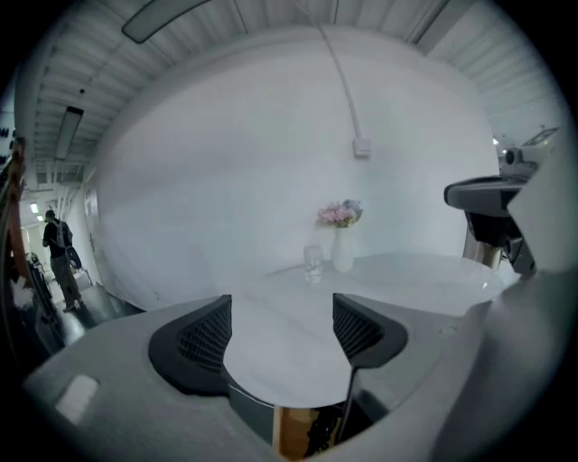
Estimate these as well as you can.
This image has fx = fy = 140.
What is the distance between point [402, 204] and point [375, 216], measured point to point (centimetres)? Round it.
19 cm.
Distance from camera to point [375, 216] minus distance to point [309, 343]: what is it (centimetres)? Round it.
38 cm.
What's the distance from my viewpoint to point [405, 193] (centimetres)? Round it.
61 cm.
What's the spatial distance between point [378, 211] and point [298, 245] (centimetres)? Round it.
48 cm.
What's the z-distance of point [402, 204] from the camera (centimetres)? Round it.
63 cm.
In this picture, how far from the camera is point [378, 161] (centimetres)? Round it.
61 cm.
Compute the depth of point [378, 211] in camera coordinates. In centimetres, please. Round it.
65 cm.
